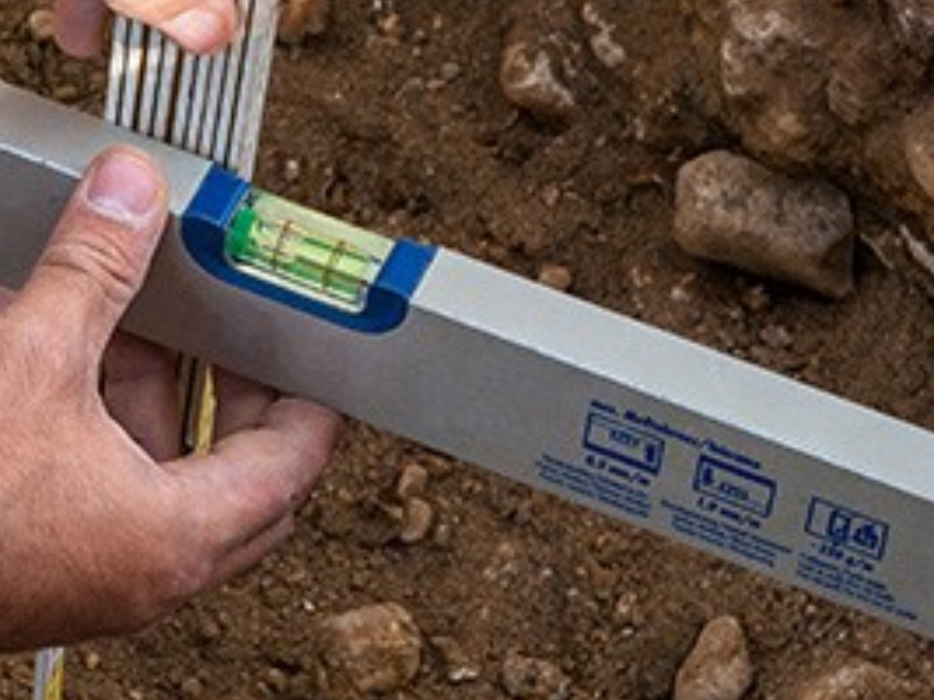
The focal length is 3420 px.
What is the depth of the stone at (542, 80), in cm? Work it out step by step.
Endpoints: (511, 41), (554, 122)
Physical span ≈ 8.3 cm
Span in pixels = √((554 − 511)² + (122 − 41)²) = 92 px
Depth = focal length × physical span ÷ span in pixels = 3420 × 8.3 ÷ 92 = 308.5 cm
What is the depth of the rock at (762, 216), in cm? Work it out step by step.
Endpoints: (673, 190), (855, 246)
Physical span ≈ 16.5 cm
Span in pixels = √((855 − 673)² + (246 − 190)²) = 190 px
Depth = focal length × physical span ÷ span in pixels = 3420 × 16.5 ÷ 190 = 297.0 cm
